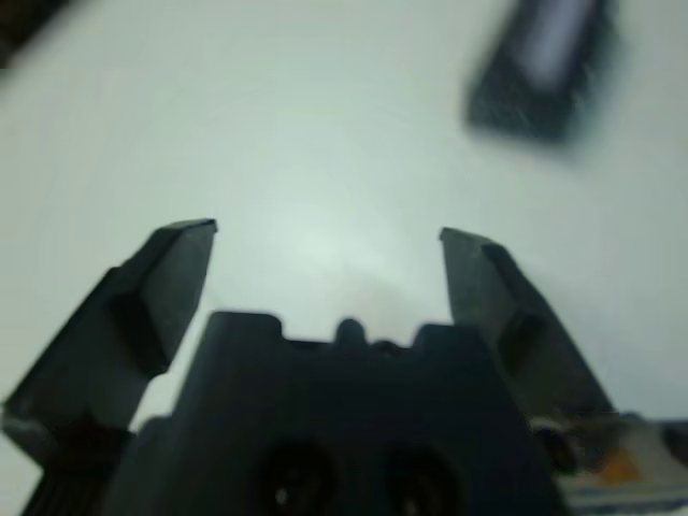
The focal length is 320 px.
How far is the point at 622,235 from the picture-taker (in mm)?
150

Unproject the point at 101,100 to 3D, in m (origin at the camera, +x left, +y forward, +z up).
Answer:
(0.215, 0.298, 0.152)

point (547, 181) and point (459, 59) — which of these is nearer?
point (547, 181)

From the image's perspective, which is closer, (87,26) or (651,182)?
(651,182)

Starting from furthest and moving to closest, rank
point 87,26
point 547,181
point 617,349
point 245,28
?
point 87,26, point 245,28, point 547,181, point 617,349

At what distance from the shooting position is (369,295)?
16.9 centimetres

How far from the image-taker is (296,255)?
0.618 ft

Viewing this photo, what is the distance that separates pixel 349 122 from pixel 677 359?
0.210m

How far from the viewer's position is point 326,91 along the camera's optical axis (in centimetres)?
23.4

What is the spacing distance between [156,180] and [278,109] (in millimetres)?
108

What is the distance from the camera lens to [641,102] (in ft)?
0.555

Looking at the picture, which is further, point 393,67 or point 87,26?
point 87,26

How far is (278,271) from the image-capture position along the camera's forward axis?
0.186 meters

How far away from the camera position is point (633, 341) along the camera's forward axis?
13.2cm

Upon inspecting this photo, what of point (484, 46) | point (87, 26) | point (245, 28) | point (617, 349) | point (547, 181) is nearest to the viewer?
point (617, 349)

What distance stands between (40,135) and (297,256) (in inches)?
12.15

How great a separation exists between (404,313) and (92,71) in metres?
0.394

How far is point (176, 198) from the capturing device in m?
0.229

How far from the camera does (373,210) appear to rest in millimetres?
189

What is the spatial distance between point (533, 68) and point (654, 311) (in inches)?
5.23

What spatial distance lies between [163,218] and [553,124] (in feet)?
0.790

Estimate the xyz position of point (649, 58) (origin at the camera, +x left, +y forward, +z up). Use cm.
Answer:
(-19.2, 17.8, 12.0)

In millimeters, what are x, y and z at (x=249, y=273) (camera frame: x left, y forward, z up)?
(47, 190, -8)
